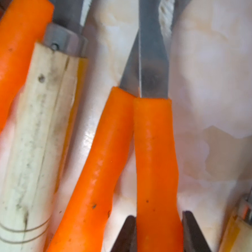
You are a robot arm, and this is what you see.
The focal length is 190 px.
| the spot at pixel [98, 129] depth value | 10 centimetres |
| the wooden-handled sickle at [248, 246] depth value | 9 centimetres |
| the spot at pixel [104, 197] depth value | 10 centimetres |
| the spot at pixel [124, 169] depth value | 11 centimetres |
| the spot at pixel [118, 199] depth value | 11 centimetres |
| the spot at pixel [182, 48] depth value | 9 centimetres |
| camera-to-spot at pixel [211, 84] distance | 9 centimetres |
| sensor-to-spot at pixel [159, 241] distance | 8 centimetres |
